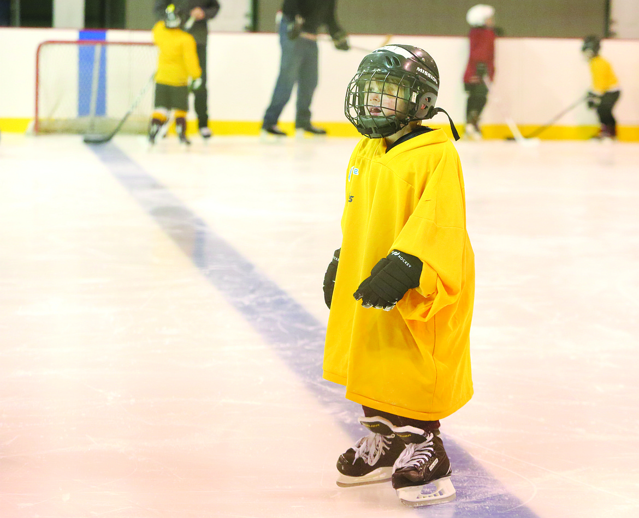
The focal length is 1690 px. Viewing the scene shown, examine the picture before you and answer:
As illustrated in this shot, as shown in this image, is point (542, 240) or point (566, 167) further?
point (566, 167)

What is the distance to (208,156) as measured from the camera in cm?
1291

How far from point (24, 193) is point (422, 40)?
966 cm

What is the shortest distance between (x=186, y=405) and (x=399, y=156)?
0.96 m

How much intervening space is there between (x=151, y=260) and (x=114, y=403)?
2.51 meters

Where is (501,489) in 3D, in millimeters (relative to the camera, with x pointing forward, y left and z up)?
(2617, -282, -358)

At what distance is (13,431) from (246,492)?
573 millimetres

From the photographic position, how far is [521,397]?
11.1ft

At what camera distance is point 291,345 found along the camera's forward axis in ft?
13.1

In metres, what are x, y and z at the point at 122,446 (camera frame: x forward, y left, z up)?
(2.84, 0.33, -0.32)

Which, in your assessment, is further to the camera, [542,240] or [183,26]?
[183,26]

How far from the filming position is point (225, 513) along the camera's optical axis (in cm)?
243

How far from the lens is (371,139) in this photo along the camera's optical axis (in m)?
2.64

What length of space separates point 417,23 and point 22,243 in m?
12.3

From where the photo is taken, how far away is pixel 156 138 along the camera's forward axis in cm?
1395

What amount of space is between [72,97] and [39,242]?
31.4ft

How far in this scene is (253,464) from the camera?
8.98 feet

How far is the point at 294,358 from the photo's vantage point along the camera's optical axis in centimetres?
379

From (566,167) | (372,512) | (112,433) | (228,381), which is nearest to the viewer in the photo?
(372,512)

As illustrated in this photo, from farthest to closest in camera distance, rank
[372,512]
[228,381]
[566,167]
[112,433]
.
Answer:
[566,167] → [228,381] → [112,433] → [372,512]

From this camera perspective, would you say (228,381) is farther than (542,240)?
No

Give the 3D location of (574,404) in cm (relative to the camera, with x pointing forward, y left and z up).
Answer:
(332, -50, -29)

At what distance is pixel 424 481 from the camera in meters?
2.54
